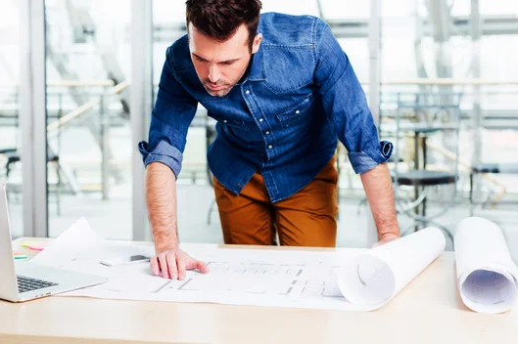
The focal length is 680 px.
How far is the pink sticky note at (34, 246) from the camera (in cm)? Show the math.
Edge pixels: (20, 244), (47, 245)
Real size ≈ 6.7 cm
Size in the image = √((47 − 20)² + (245 − 244)²) = 27 px
Depth = focal length × real size ÷ size in the image = 680 × 6.7 ÷ 27 = 168.7 cm
